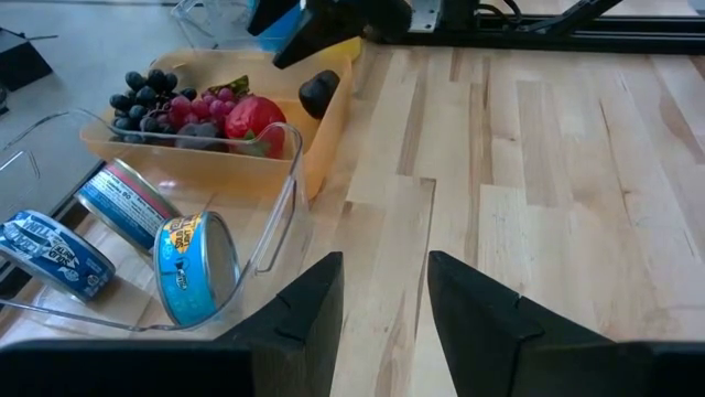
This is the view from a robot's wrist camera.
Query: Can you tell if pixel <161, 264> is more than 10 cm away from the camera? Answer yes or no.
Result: Yes
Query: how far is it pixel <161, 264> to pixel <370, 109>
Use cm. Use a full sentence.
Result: From pixel <161, 264> to pixel <370, 109> it is 31.5 cm.
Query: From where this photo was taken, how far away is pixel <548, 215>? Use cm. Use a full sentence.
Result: Along the camera's viewing axis, pixel <548, 215> is 33.1 cm out.
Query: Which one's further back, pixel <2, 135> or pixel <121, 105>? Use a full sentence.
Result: Of the two, pixel <2, 135> and pixel <121, 105>, the farther is pixel <2, 135>.
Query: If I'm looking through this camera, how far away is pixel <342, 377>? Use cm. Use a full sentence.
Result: The depth at pixel <342, 377> is 25.6 cm.
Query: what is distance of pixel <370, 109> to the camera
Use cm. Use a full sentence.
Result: The camera sees pixel <370, 109> at a depth of 45.9 cm.
